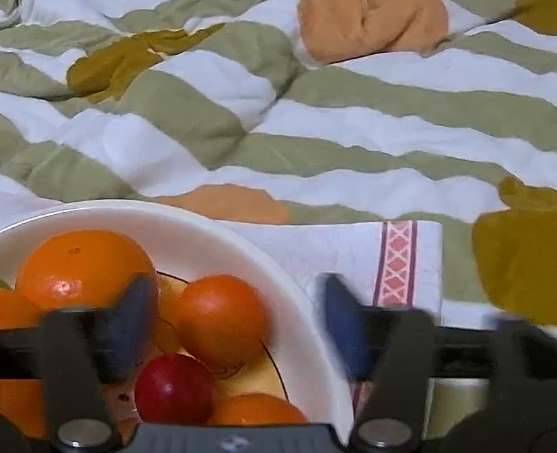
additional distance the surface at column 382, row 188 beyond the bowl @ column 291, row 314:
10.4 in.
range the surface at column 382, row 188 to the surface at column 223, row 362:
11.9 in.
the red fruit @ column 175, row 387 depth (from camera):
6.7 in.
